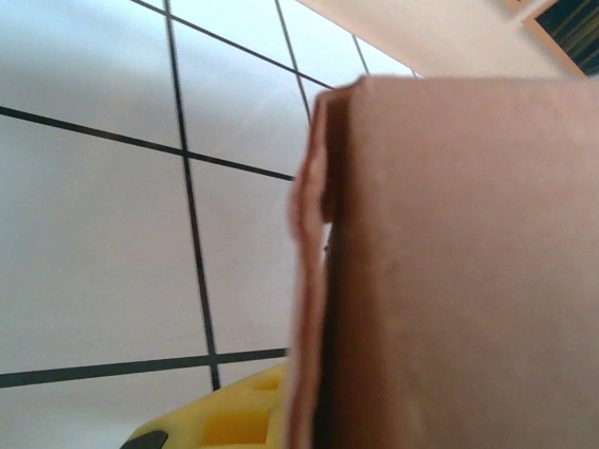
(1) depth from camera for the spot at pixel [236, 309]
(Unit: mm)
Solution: That's 183 millimeters.
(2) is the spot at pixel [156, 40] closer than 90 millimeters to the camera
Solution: no
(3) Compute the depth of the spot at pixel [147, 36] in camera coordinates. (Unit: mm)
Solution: Estimated at 229 millimeters.
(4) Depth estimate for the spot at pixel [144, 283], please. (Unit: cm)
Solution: Depth: 16.2 centimeters.
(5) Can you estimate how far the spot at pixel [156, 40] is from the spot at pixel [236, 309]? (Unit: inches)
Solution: Estimated: 6.1 inches.
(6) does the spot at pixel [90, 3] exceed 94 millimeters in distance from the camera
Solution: yes
